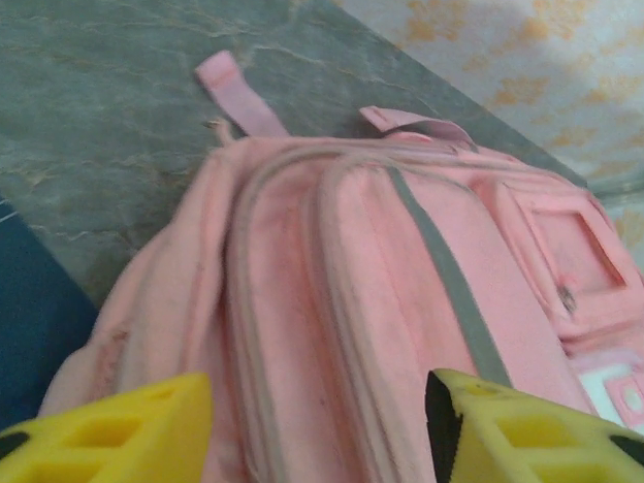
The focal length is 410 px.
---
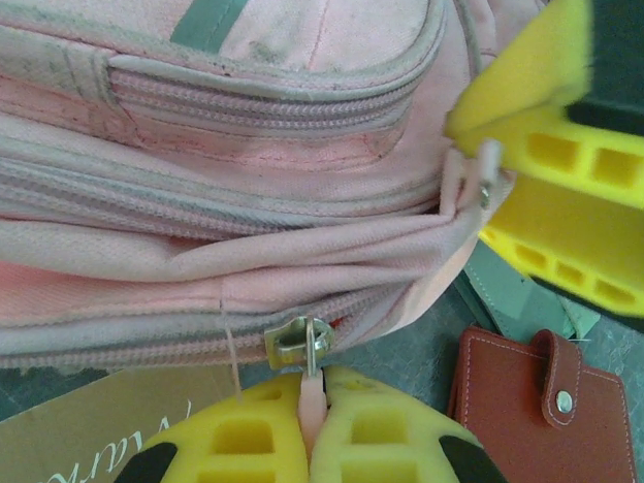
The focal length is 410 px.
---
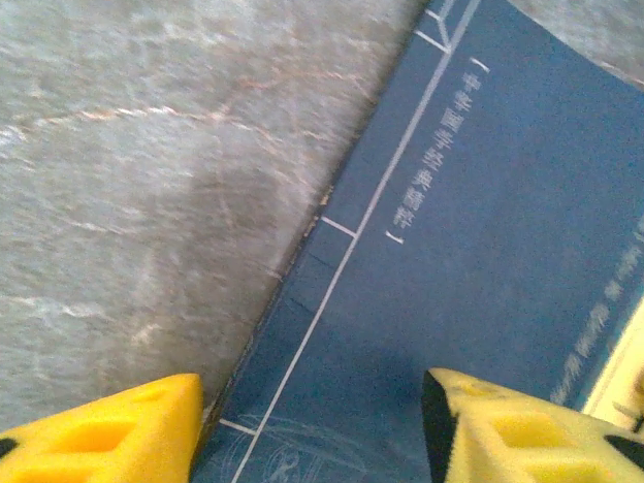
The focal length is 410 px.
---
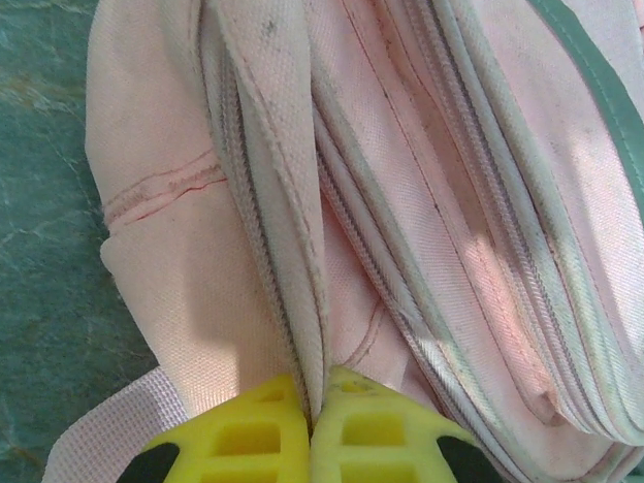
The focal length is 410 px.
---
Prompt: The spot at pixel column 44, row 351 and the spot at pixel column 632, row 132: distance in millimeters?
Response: 194 mm

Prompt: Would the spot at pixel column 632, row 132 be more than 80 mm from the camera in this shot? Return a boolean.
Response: True

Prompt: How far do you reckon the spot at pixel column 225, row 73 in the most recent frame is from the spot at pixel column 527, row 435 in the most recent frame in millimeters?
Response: 137 mm

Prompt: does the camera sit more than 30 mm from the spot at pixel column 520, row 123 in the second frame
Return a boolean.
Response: True

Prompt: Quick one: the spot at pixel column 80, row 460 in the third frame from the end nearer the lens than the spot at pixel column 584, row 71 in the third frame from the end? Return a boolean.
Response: False

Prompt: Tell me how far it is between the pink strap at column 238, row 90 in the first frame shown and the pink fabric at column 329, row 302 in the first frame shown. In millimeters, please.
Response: 150 mm

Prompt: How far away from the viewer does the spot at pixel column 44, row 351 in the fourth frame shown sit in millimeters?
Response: 114 mm

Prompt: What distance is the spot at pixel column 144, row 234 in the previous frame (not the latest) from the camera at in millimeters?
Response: 90 mm

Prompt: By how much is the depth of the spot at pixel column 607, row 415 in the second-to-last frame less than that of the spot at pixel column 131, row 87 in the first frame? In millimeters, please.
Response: 85 mm

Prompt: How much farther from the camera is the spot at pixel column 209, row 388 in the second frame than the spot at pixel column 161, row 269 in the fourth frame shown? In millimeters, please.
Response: 53 mm

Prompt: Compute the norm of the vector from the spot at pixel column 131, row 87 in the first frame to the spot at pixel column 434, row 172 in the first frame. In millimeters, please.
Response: 170 mm

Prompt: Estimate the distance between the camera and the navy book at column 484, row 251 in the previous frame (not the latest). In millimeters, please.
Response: 103 mm

